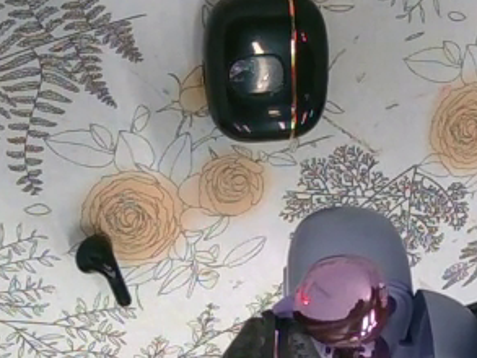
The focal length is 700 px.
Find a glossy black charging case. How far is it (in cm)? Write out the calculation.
Pixel: (264, 30)
Endpoints: (204, 65), (328, 65)
Size in the image = 328 - 204 = 124 px
Real size ≈ 4.4 cm
Distance from the camera = focal length * real size / size in the image = 700 * 4.4 / 124 = 24.8 cm
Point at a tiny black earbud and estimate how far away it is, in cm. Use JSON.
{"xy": [96, 261], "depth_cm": 26.5}
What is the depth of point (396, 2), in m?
0.27
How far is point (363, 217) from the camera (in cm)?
15.3
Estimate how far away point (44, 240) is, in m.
0.27
